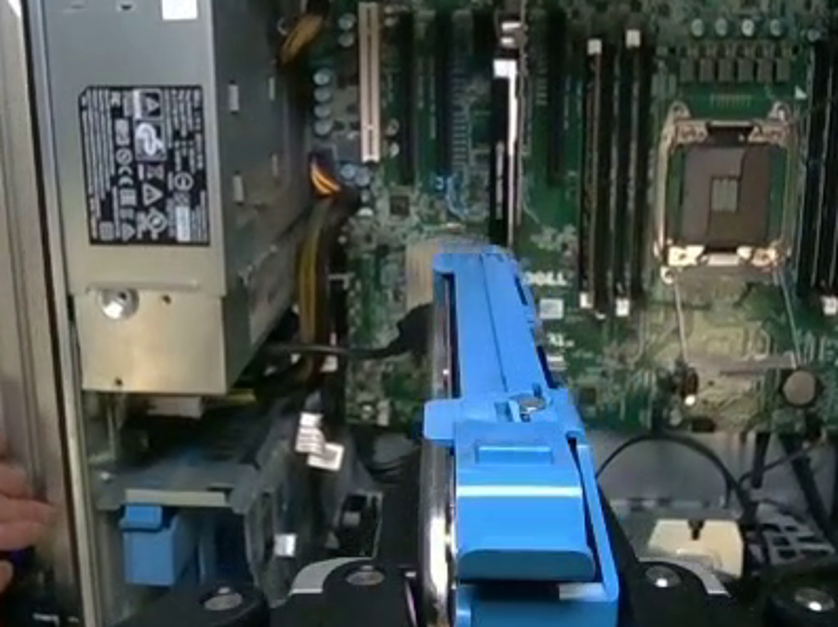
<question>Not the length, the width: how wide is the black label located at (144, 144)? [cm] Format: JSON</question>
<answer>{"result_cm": 5}</answer>
